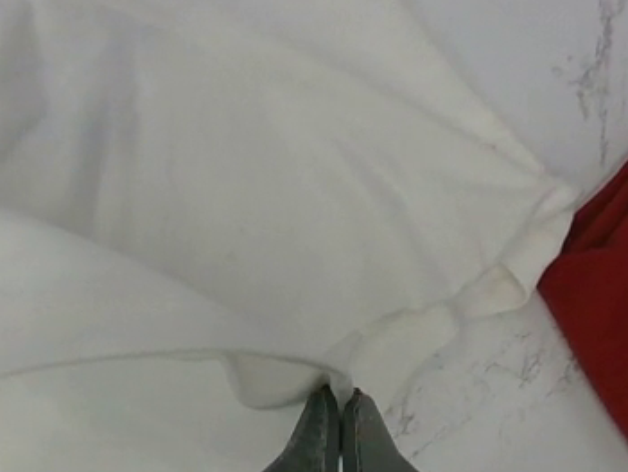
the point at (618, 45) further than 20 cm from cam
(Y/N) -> Y.
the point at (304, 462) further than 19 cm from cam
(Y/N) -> N.
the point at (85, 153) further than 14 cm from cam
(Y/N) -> Y.
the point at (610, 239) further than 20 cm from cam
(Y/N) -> Y.
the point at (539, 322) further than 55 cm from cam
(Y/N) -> N.
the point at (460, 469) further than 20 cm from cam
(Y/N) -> Y.
